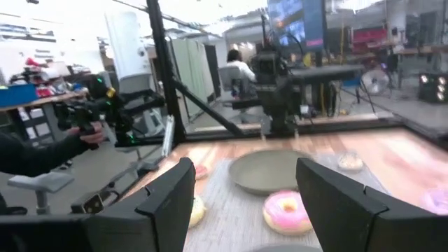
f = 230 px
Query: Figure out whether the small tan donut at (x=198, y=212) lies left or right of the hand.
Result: Left.
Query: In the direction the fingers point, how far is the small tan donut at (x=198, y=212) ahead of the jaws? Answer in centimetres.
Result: 21.9 centimeters.
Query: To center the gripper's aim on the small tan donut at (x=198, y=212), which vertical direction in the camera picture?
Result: Down.
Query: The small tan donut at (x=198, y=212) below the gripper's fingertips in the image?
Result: Yes.
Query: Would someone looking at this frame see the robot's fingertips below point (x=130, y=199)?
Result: No.
